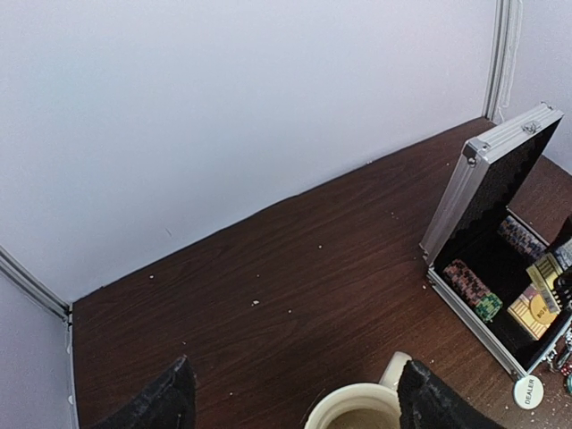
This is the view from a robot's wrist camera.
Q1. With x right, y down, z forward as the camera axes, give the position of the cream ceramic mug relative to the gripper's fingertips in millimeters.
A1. (58, 116, 155)

